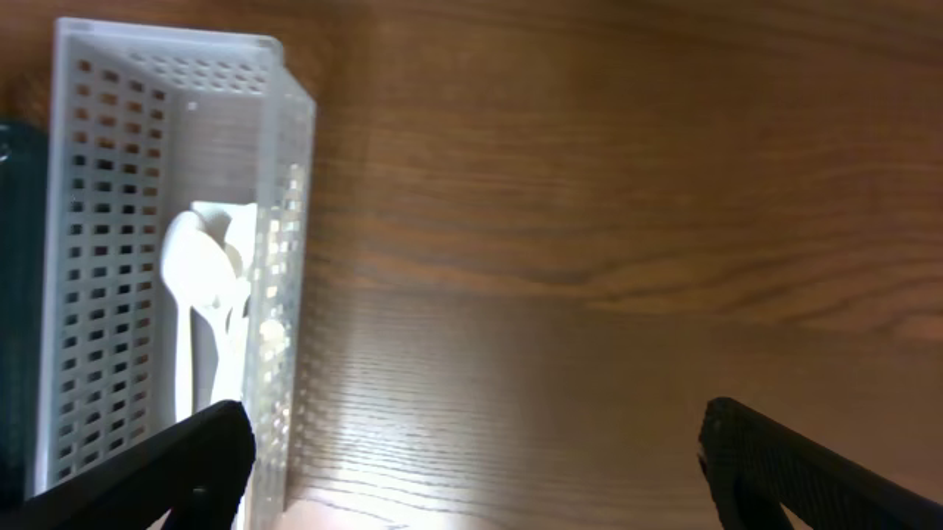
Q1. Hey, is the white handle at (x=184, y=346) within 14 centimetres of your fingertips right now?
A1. no

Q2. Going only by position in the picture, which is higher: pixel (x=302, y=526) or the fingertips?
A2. the fingertips

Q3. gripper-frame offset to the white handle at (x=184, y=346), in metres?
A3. left 0.209 metres, down 0.130 metres, forward 0.219 metres

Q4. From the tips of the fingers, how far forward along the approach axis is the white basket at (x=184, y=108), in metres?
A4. about 0.287 metres

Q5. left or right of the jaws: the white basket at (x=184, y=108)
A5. left

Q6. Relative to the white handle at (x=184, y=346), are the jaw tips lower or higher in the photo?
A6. lower

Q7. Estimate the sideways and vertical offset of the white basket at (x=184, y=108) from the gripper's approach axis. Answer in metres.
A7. left 0.207 metres, up 0.030 metres

